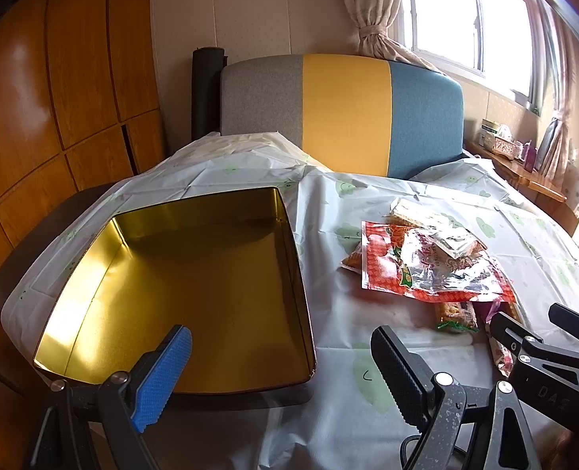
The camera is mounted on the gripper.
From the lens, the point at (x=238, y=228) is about 0.354 meters away.
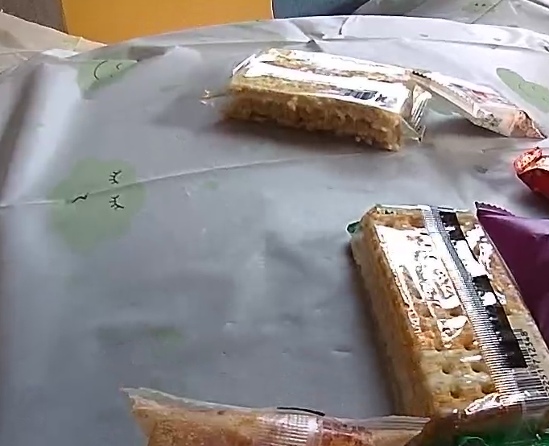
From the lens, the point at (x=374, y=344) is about 0.154 meters away.
